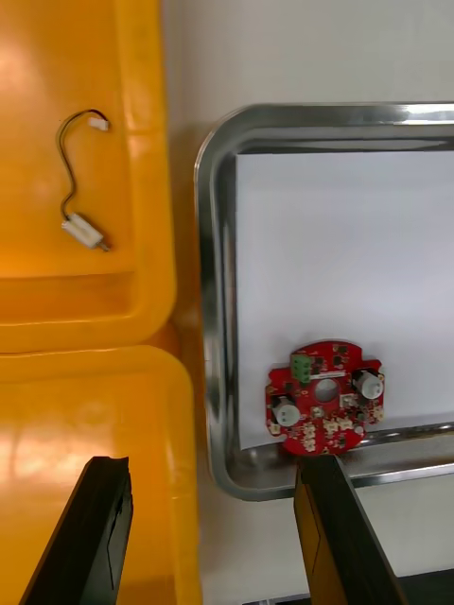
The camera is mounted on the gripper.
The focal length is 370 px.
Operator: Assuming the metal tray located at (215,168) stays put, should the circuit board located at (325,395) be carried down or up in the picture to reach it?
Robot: Up.
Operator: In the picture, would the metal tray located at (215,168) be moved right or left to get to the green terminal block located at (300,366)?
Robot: Right.
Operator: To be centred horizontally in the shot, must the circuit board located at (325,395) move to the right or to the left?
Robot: Left.
